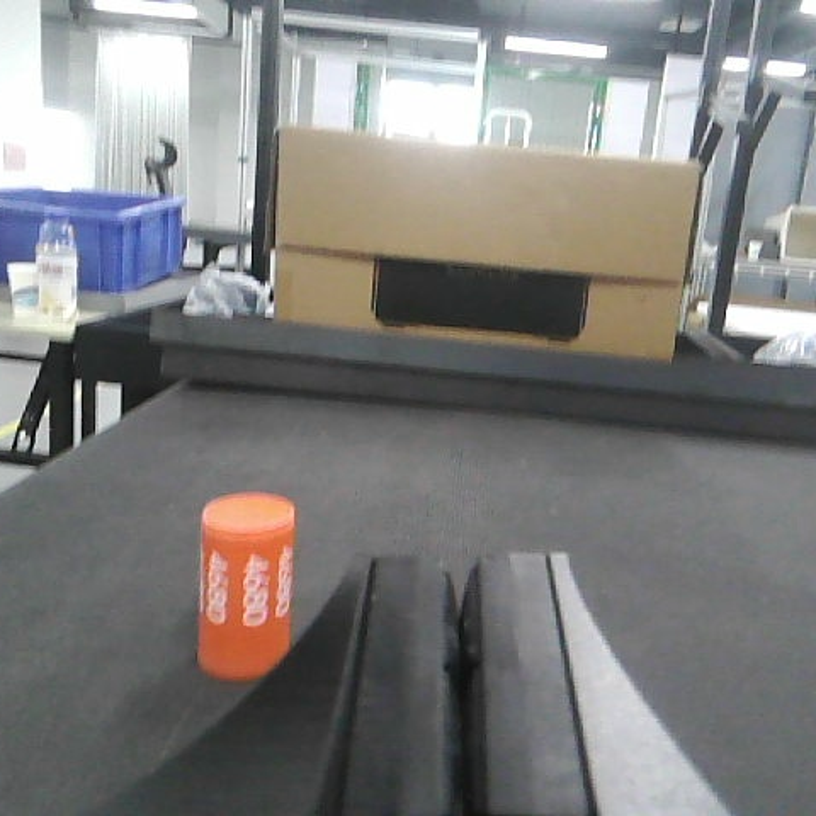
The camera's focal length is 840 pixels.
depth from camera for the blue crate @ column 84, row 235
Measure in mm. 1513 mm
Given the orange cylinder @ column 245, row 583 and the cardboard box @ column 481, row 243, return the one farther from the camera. The cardboard box
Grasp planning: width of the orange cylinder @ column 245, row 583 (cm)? 4.4 cm
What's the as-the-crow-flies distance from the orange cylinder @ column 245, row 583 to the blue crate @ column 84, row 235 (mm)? 1282 mm
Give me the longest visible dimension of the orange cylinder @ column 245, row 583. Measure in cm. 9.1 cm
